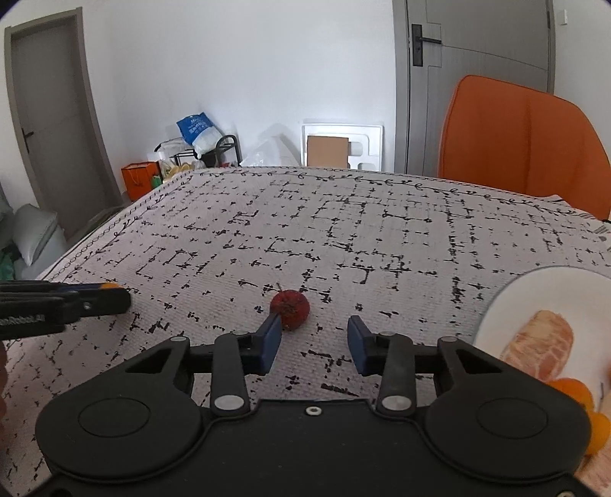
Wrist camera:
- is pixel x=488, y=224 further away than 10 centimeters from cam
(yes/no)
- yes
